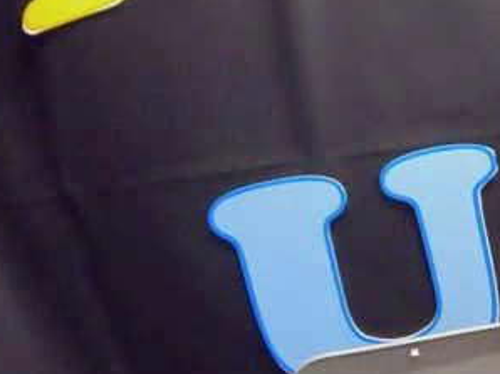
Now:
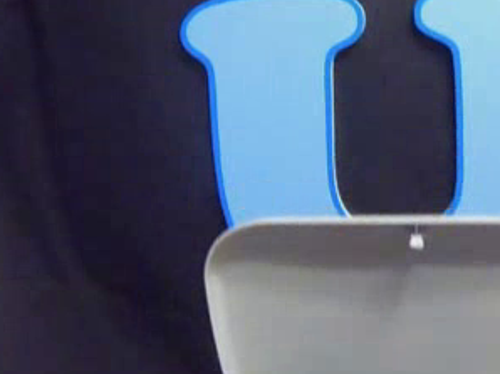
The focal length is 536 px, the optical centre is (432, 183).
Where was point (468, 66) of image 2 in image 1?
[428, 215]
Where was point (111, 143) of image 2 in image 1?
[166, 305]
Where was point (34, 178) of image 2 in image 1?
[101, 338]
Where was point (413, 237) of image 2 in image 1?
[411, 350]
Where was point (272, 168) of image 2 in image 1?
[301, 313]
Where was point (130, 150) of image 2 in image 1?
[183, 309]
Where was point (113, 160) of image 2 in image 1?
[170, 318]
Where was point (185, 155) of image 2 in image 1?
[230, 308]
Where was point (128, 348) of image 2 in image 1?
out of view
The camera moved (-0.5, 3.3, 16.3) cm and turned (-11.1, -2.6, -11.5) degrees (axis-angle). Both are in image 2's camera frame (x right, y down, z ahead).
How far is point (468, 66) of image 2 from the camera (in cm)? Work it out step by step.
Same point in image 1: (428, 215)
Lens distortion: too large to triangulate
Estimated depth ≈ 42.4 cm
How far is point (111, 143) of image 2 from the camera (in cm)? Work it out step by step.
Same point in image 1: (166, 305)
Lens distortion: too large to triangulate
Estimated depth ≈ 45.0 cm
